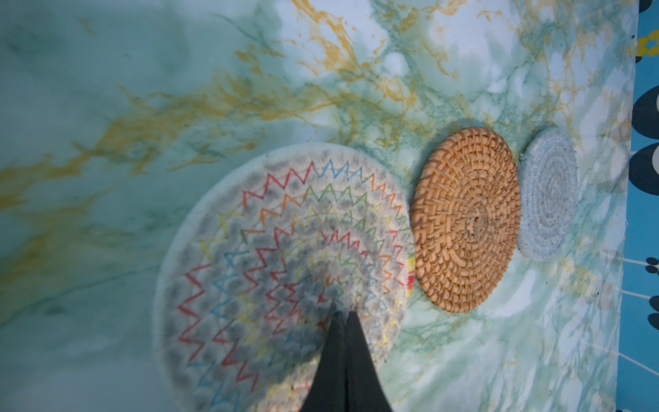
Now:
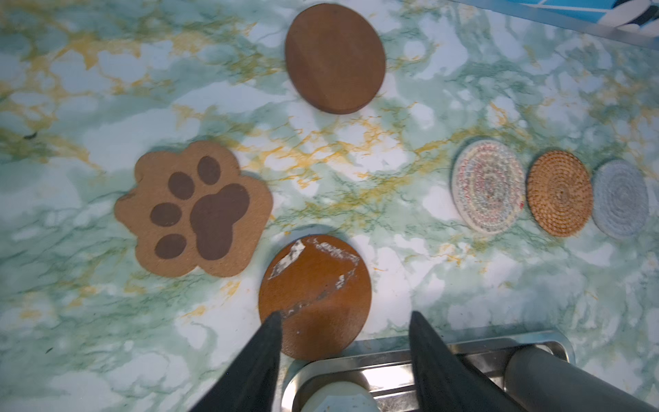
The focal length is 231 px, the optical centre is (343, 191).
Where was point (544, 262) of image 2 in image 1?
[446, 365]
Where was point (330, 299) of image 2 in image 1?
out of view
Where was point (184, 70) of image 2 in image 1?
out of view
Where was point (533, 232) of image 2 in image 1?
[426, 321]
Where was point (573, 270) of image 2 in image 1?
[489, 343]
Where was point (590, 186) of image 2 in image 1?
[518, 190]
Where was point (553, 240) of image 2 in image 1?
[461, 315]
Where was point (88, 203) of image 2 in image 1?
out of view
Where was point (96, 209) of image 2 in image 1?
out of view
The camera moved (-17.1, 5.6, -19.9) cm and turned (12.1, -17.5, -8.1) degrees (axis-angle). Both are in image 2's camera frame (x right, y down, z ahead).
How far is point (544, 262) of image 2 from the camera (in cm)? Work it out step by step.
Same point in image 1: (446, 365)
Lens distortion: small, but non-square pixels can throw off triangulation
Estimated depth ≈ 29.7 cm
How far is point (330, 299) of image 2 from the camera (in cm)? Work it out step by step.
Same point in image 1: out of view, so can't triangulate
Estimated depth ≈ 22.5 cm
